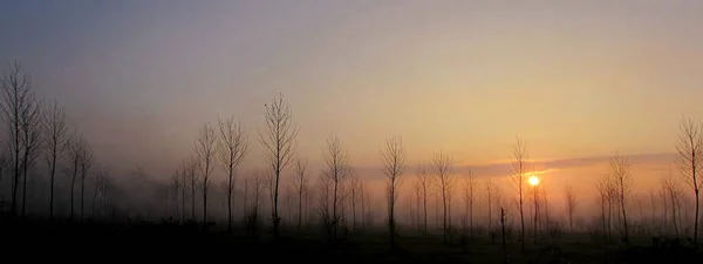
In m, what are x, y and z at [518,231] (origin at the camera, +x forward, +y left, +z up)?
(65.19, -19.94, -11.89)

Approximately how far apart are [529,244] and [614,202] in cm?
1465

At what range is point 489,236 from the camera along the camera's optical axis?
174ft

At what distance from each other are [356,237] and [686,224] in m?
53.3

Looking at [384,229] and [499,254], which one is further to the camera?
[384,229]

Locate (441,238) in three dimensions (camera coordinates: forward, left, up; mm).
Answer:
(46875, -7697, -9155)

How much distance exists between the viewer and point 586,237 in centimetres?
5419

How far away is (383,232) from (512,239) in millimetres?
13056

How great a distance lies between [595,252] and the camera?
3456 centimetres

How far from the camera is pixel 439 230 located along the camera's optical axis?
7225 centimetres

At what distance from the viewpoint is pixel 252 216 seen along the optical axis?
128 feet

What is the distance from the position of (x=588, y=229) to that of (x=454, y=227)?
18.8 m

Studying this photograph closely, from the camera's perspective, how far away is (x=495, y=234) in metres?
45.2

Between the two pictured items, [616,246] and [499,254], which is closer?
[499,254]

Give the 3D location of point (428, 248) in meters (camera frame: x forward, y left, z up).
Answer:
(34.28, -4.82, -7.28)

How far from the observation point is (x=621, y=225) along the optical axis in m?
66.6

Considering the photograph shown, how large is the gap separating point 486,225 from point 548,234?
74.5ft

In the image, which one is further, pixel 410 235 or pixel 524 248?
pixel 410 235

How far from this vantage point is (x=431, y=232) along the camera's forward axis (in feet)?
214

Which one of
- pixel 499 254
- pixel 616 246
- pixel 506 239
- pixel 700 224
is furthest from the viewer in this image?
pixel 700 224

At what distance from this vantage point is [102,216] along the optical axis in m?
64.1

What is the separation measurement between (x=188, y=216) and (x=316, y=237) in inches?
1427

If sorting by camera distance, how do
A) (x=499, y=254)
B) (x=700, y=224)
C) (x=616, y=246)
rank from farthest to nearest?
(x=700, y=224) → (x=616, y=246) → (x=499, y=254)
